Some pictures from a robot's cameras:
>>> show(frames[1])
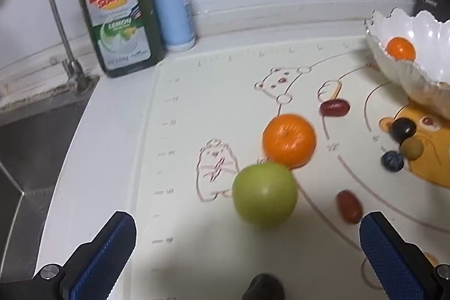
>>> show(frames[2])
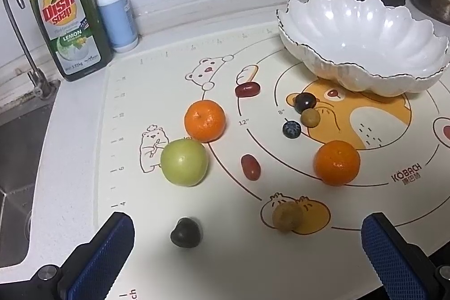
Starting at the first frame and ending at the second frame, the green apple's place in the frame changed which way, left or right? left
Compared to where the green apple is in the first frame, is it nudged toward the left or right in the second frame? left
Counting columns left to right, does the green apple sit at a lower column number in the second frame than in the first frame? yes
